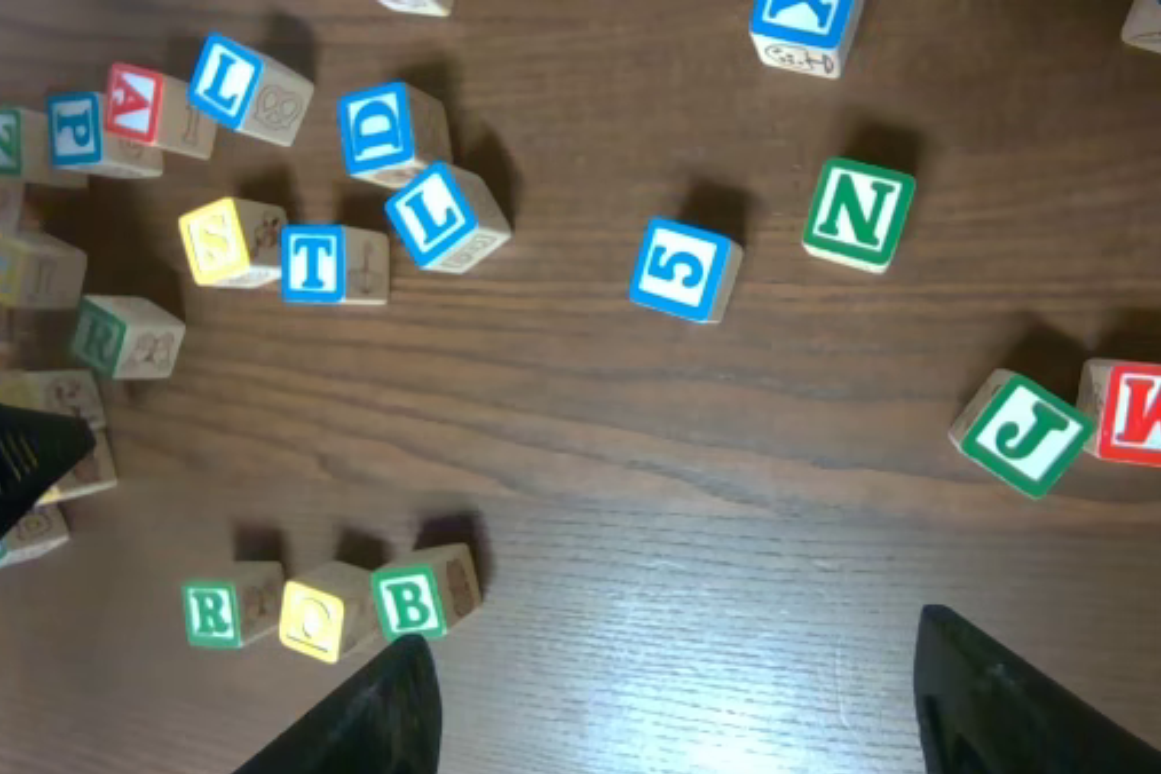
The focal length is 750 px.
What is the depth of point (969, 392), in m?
0.26
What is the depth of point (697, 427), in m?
0.29
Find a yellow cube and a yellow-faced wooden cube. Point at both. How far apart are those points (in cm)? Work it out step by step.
Yellow cube: at (28, 266), depth ~ 34.4 cm
Yellow-faced wooden cube: at (227, 230), depth ~ 30.7 cm
Difference in the image plane ~ 11.6 cm
Depth difference = 34.4 - 30.7 = 3.7 cm
Distance = sqrt(difference in the image plane**2 + depth difference**2) = sqrt(11.6**2 + 3.7**2) = 12.2 cm
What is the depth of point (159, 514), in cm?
37.3
